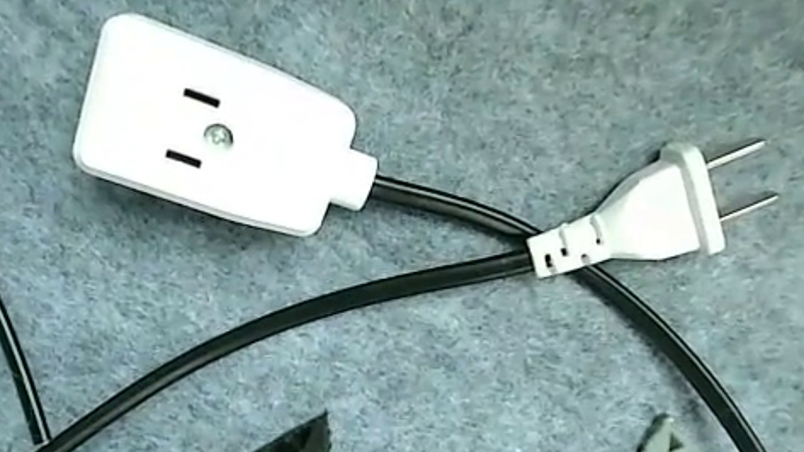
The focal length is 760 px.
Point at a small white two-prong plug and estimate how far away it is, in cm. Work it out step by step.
Location: (663, 214)
Opposite edges: (644, 168), (657, 259)
Size in the image = √((657 − 644)² + (259 − 168)²) = 92 px
Physical size ≈ 2.0 cm
Depth = focal length × physical size ÷ size in the image = 760 × 2.0 ÷ 92 = 16.5 cm
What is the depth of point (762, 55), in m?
0.158
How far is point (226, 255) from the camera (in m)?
0.173
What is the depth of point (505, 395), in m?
0.186
